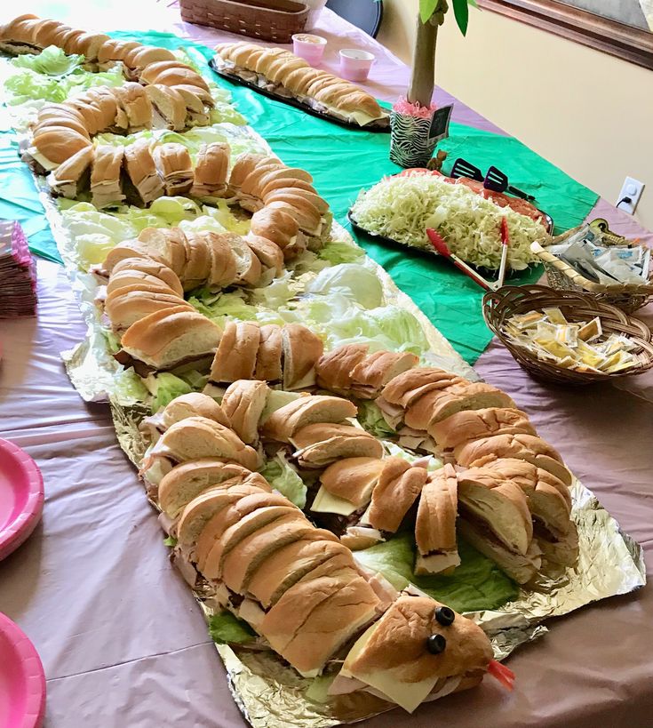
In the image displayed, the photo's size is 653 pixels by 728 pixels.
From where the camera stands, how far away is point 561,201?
7.80ft

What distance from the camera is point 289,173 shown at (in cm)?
197

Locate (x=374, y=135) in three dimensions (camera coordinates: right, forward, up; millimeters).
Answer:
(175, 2656, 832)

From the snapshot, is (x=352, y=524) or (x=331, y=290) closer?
(x=352, y=524)

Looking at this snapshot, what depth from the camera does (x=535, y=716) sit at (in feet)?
2.96

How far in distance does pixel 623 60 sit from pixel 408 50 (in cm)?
193

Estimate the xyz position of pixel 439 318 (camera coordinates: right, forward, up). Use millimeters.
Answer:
(268, 1730, 108)

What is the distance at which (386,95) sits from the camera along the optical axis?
3.02 meters

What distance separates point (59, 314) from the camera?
1.55 metres

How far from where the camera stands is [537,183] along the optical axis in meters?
2.47

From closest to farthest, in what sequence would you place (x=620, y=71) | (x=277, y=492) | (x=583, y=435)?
(x=277, y=492)
(x=583, y=435)
(x=620, y=71)

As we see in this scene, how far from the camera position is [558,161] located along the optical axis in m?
3.84

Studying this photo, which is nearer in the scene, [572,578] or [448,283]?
[572,578]

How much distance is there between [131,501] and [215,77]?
2.27 m

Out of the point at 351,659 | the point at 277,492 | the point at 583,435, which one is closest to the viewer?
the point at 351,659

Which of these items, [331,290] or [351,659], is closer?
[351,659]

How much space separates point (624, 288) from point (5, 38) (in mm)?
2515

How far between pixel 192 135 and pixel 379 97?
0.98m

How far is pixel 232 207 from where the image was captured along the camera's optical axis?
80.2 inches

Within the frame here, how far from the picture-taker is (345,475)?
1.10m

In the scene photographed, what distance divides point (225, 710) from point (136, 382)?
0.65 meters

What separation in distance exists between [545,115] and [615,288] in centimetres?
256

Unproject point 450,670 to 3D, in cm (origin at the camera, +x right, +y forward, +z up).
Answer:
(15, 86, -36)
